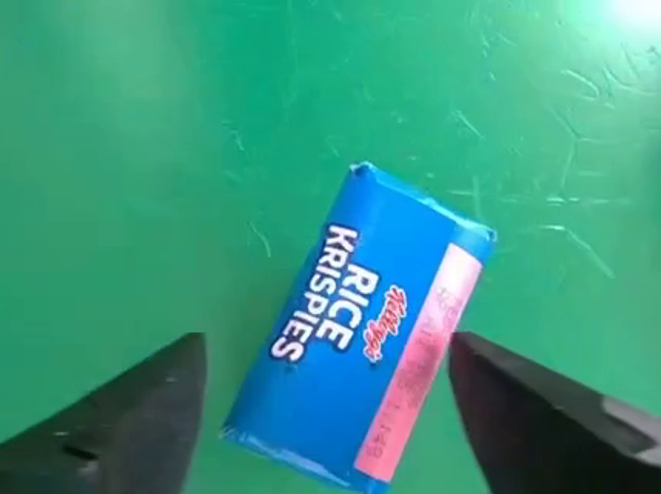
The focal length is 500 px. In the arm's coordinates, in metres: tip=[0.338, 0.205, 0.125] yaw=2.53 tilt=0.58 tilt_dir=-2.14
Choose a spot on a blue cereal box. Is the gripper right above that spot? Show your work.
Blue cereal box: at (361, 353)
Spot straight below the gripper: (342, 360)
Offset right in the picture ≈ 0.004 m
Offset up in the picture ≈ 0.001 m
Picture right, in the arm's axes = (cos(yaw), sin(yaw)) = (cos(2.53), sin(2.53)) = (-0.819, 0.574)
Picture up, in the arm's axes = (-sin(yaw), cos(yaw)) = (-0.574, -0.819)
Move = offset right · picture right + offset up · picture up = 0.004 · (-0.819, 0.574) + 0.001 · (-0.574, -0.819) = (-0.004, 0.001) m
Target = tip + move = (0.338, 0.205) + (-0.004, 0.001) = (0.334, 0.206) m
Distance to move = √((-0.004)² + 0.001²) = 0.004 m
Lined up (within 0.02 m)? 0.004 < 0.02, so yes
